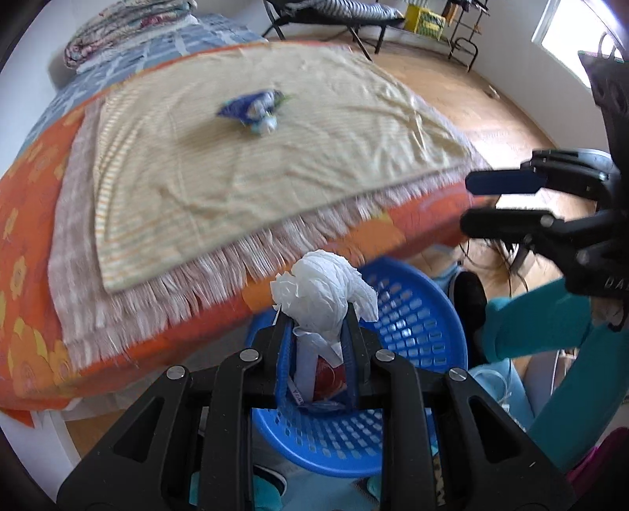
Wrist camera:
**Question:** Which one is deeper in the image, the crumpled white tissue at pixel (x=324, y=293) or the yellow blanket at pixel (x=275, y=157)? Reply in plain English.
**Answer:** In terms of distance to the camera, between the yellow blanket at pixel (x=275, y=157) and the crumpled white tissue at pixel (x=324, y=293) the larger belongs to the yellow blanket.

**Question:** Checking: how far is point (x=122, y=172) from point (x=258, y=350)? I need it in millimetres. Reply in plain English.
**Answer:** Point (x=122, y=172) and point (x=258, y=350) sit about 270 millimetres from each other.

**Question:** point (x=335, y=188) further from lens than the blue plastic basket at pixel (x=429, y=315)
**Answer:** nope

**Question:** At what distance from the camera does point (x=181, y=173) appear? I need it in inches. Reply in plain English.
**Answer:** The depth of point (x=181, y=173) is 8.6 inches.

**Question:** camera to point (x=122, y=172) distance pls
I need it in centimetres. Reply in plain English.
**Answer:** The camera sees point (x=122, y=172) at a depth of 20.7 centimetres.

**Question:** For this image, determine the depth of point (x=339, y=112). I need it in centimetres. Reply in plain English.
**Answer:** Point (x=339, y=112) lies at roughly 30.3 centimetres from the camera.

